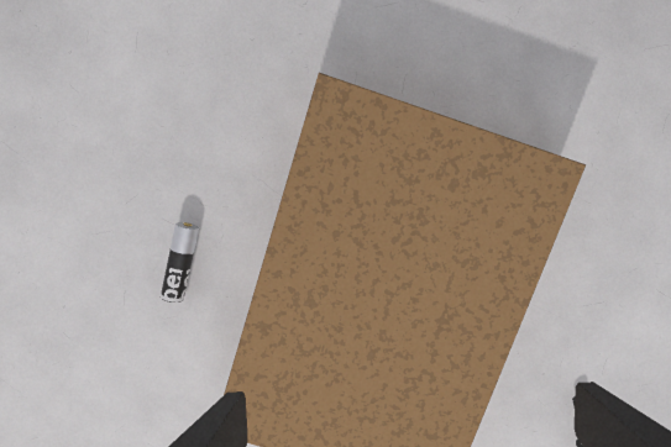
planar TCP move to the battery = 13.2 centimeters left, then 1.4 centimeters up
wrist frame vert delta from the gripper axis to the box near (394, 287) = 0.5 centimeters up
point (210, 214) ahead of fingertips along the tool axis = 17.5 centimeters
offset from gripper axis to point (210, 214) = 11.6 centimeters left, then 4.3 centimeters up
